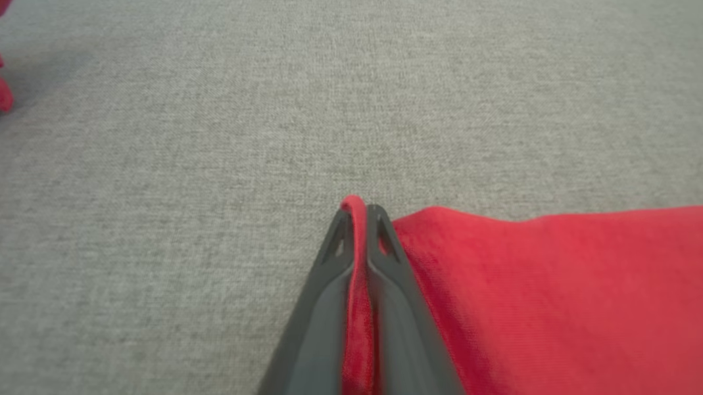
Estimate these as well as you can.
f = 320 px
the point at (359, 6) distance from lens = 6.4 inches
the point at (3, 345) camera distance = 2.9 inches
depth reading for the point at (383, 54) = 5.5 inches
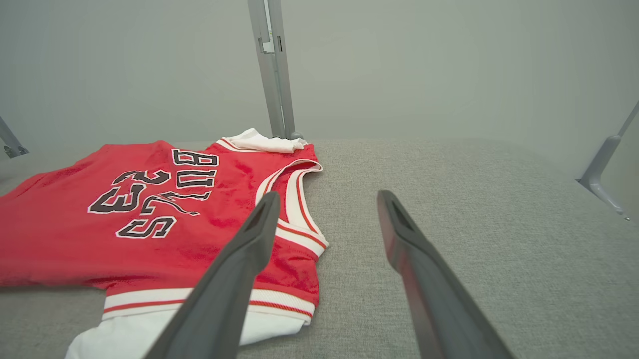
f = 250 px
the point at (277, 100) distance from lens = 26.1 inches
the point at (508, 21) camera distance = 20.6 inches
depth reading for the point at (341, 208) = 10.6 inches
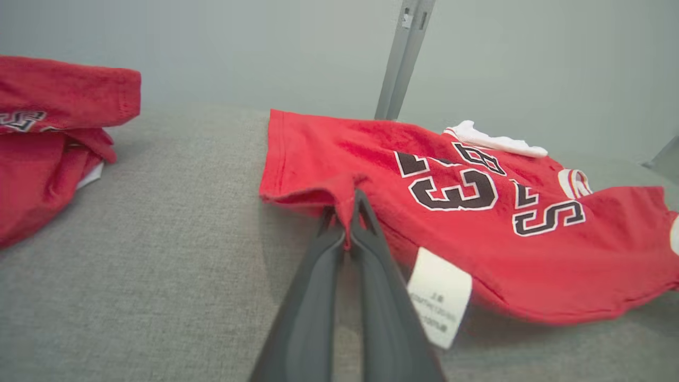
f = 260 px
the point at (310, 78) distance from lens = 23.7 inches
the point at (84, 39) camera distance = 18.8 inches
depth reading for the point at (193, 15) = 19.1 inches
